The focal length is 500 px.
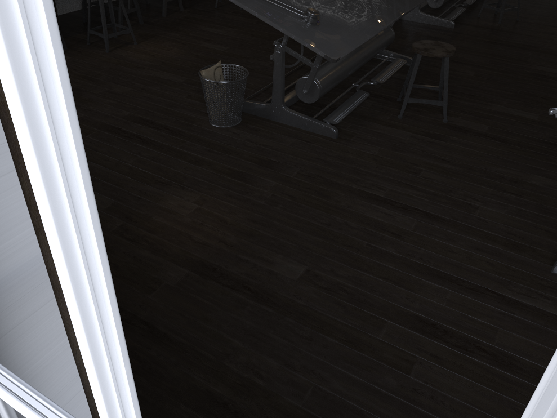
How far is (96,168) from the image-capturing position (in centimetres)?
310

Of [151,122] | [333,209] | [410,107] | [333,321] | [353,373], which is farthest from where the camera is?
[410,107]

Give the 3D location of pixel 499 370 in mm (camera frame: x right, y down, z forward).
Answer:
(869, 636, 2002)

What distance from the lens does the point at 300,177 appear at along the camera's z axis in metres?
3.08

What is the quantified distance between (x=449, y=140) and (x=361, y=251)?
1.45 meters

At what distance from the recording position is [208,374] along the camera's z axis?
1.95m

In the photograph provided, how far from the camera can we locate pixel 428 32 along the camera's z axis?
561cm

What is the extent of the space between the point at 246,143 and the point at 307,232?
102cm

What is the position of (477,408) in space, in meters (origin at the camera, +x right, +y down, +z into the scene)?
(0.73, 0.73, 1.87)

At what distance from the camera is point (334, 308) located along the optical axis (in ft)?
7.32

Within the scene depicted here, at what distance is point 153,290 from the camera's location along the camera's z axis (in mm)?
2295

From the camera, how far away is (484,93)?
13.9ft

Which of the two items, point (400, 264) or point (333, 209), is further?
point (333, 209)

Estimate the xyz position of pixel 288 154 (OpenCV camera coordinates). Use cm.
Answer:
(7, -36, 330)

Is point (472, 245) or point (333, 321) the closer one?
point (333, 321)

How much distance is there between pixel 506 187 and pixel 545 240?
50 cm

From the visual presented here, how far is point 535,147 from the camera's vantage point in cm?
348

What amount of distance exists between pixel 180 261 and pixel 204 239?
0.64ft

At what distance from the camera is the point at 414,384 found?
76.4 inches

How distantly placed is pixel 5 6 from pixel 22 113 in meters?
0.05

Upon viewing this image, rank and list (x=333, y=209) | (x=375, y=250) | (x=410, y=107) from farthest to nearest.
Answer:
(x=410, y=107) > (x=333, y=209) > (x=375, y=250)

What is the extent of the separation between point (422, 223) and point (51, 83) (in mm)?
2653

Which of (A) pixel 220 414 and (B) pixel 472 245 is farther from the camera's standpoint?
(B) pixel 472 245
